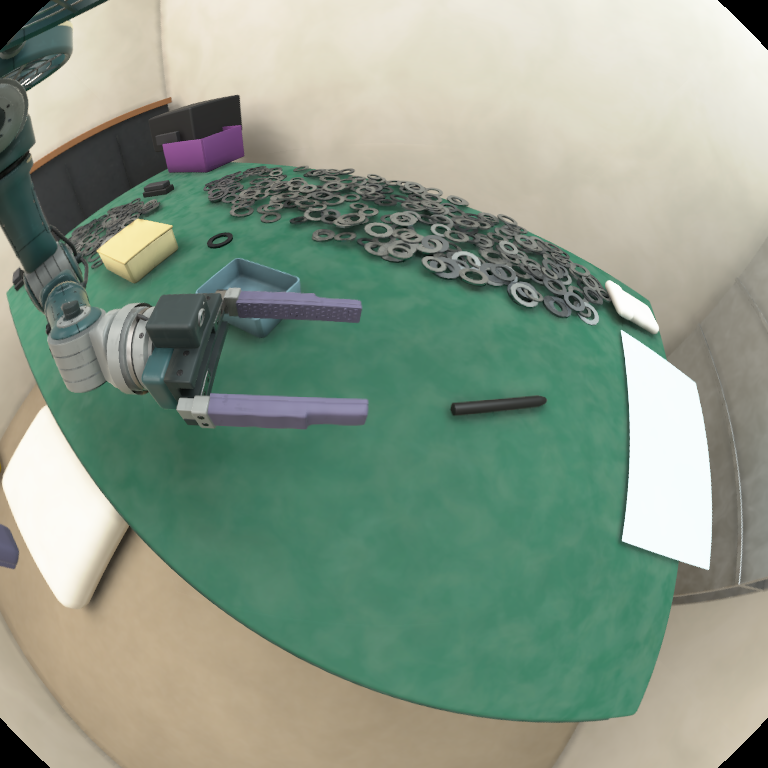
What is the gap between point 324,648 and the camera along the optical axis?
210 mm

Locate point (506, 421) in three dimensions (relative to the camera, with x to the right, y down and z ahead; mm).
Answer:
(155, 47, 365)

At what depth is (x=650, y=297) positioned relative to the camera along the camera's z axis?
909 millimetres

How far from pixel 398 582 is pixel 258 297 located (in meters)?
0.28

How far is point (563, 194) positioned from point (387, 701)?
1844mm

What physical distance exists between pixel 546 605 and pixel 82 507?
4.341 feet

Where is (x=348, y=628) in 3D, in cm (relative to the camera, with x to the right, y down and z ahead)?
(-3.4, 23.2, 22.5)

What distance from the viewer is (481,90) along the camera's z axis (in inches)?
26.18

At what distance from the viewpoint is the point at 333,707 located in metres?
0.58

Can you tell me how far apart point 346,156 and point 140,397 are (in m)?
1.28

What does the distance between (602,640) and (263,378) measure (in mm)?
546

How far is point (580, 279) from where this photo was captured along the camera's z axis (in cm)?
56.1

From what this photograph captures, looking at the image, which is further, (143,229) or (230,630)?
(230,630)

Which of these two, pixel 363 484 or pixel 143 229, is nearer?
pixel 363 484

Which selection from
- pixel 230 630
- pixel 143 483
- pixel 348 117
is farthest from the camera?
pixel 348 117

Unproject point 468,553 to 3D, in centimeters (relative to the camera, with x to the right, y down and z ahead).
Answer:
(8.7, 17.5, 27.5)

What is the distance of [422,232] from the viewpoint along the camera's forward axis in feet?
1.95

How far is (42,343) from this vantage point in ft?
1.15

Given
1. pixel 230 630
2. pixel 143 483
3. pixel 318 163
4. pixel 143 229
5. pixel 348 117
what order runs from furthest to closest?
1. pixel 318 163
2. pixel 348 117
3. pixel 230 630
4. pixel 143 229
5. pixel 143 483

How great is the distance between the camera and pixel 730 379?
1.600 feet

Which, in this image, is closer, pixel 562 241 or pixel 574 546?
pixel 574 546

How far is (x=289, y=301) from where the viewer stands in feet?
0.73

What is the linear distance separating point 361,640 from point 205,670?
98.7 cm
